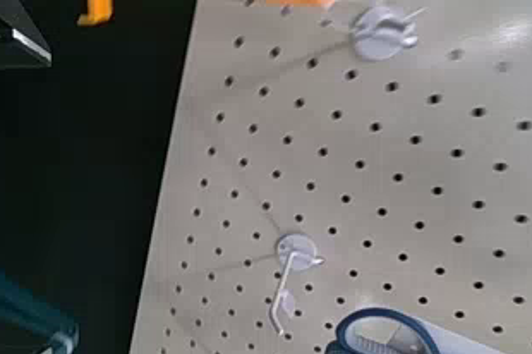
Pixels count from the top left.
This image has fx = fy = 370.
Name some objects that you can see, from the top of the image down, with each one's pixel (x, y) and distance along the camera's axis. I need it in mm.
- white pegboard hook: [381, 31], 244 mm
- white pegboard hook: [297, 251], 313 mm

